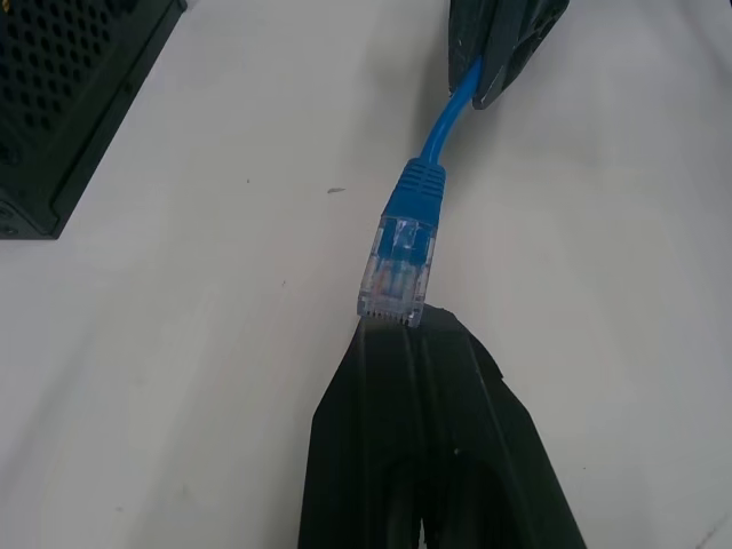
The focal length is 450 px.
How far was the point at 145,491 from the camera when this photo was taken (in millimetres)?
124

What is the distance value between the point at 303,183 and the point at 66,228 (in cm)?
9.9

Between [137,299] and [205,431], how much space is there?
0.190 feet

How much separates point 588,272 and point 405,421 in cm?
12.0

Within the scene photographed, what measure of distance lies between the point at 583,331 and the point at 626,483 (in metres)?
0.045

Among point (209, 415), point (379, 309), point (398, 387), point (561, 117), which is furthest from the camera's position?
point (561, 117)

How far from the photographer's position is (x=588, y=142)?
0.191 meters

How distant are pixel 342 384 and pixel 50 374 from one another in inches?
5.02

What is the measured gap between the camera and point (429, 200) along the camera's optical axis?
102 millimetres

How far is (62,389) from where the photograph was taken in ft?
0.467

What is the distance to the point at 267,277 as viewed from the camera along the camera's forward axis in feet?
0.528

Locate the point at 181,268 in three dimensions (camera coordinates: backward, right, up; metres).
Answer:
(-0.166, -0.068, 0.003)

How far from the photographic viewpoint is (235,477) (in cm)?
12.5

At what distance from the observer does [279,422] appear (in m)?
0.133

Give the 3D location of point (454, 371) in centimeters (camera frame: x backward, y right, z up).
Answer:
(-6.7, 1.3, -1.4)

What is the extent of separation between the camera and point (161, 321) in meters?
0.154

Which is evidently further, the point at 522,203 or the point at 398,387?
the point at 522,203

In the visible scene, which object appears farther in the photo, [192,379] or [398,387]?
[192,379]

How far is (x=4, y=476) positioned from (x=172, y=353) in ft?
0.182

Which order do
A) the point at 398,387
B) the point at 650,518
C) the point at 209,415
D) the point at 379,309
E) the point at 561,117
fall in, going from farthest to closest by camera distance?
the point at 561,117 > the point at 209,415 > the point at 650,518 > the point at 379,309 > the point at 398,387

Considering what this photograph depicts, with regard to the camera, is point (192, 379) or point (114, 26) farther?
point (114, 26)

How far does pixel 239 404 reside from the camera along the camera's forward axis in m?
0.136

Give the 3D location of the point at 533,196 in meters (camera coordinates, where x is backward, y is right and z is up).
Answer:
(-0.176, 0.065, 0.031)
